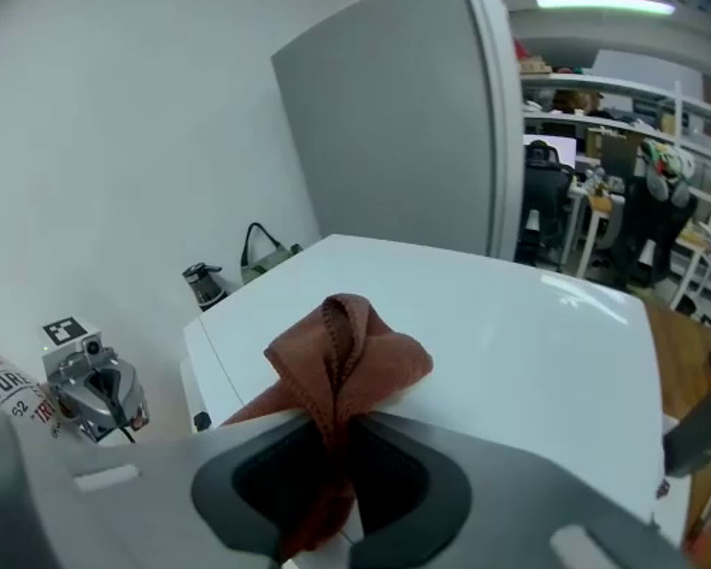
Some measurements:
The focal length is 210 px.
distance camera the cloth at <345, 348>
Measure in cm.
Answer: Approximately 10.7 centimetres
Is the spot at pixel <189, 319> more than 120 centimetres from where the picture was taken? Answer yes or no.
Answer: No
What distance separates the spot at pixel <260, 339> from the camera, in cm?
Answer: Approximately 19.5 centimetres
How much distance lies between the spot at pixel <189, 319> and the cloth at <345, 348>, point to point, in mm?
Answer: Approximately 707 millimetres
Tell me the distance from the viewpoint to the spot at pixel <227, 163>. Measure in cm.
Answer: Approximately 54.7 centimetres
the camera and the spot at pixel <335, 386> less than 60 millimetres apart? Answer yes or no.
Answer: No
